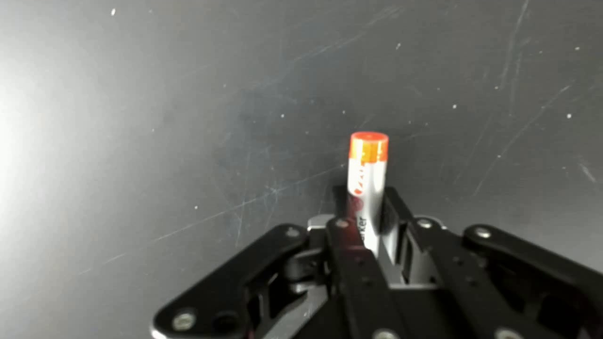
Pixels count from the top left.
The orange marker at pixel <367, 174> sits six inches from the camera.
The spot at pixel <229, 117> sits six inches from the camera.
The spot at pixel <342, 259> sits four inches from the camera.
The spot at pixel <101, 281> sits eight inches from the camera.
